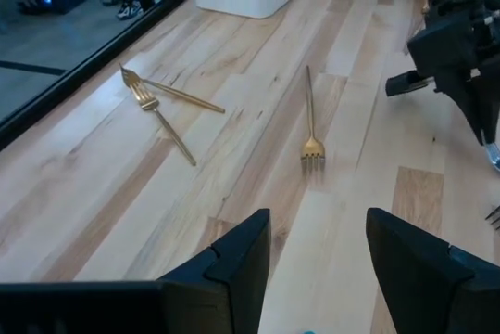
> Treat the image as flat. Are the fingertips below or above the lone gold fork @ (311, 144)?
below
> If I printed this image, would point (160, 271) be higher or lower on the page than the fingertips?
lower
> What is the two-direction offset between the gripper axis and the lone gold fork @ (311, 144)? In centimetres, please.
1.2 to the right; 3.6 down
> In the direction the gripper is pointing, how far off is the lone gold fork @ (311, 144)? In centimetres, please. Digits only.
24.5
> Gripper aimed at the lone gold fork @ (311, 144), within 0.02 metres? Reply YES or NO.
NO
